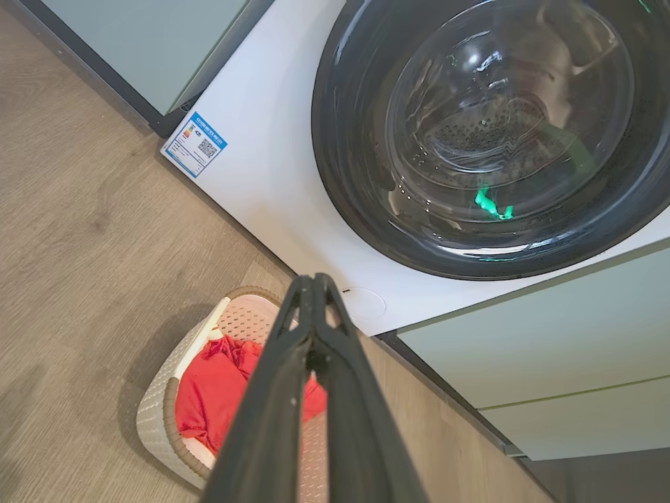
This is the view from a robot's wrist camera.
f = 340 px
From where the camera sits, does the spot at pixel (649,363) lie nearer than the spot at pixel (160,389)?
No
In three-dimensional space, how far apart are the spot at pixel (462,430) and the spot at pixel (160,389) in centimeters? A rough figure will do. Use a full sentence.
The distance of the spot at pixel (462,430) from the spot at pixel (160,389) is about 100 cm.
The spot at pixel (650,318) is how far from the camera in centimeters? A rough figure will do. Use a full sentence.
Measured from the camera, the spot at pixel (650,318) is 65 cm away.
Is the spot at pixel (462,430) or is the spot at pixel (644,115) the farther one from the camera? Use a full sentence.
Given the spot at pixel (462,430) and the spot at pixel (644,115), the farther one from the lens is the spot at pixel (462,430).
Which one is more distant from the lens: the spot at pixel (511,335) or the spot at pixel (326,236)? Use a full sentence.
Comparing the spot at pixel (326,236) and the spot at pixel (511,335), the more distant object is the spot at pixel (511,335).
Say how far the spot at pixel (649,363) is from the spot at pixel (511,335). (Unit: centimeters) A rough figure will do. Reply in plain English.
Straight-line distance, the spot at pixel (649,363) to the spot at pixel (511,335): 31 cm.
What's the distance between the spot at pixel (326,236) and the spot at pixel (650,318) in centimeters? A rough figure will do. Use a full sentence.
The actual distance between the spot at pixel (326,236) and the spot at pixel (650,318) is close to 64 cm.
